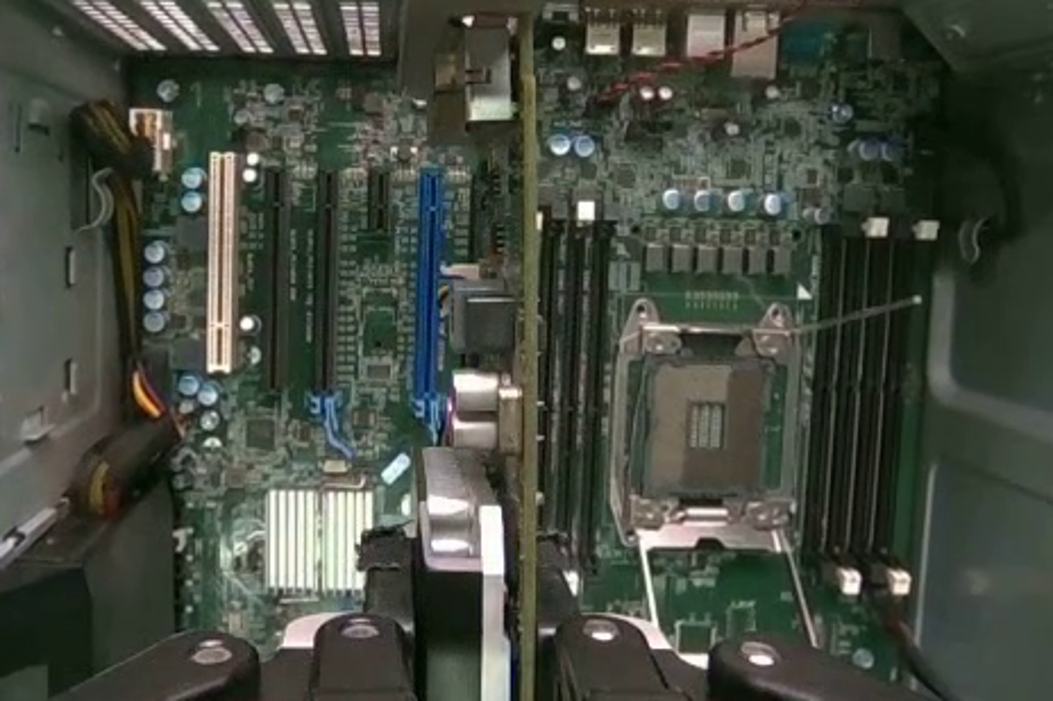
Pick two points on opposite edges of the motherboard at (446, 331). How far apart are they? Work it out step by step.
Actual span: about 31.6 cm
Endpoints: (143, 322), (916, 346)
Span in the image = sqrt((916 - 143)^2 + (346 - 322)^2) = 773 px
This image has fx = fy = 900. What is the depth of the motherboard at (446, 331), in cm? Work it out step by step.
Depth = focal length * actual span / span in the image = 900 * 31.6 / 773 = 36.8 cm
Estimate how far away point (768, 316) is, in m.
0.365
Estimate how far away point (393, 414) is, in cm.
36.5
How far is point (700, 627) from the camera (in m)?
0.375
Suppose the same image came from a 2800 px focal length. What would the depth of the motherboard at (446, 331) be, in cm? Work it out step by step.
Depth = focal length * actual span / span in the image = 2800 * 31.6 / 773 = 114.5 cm
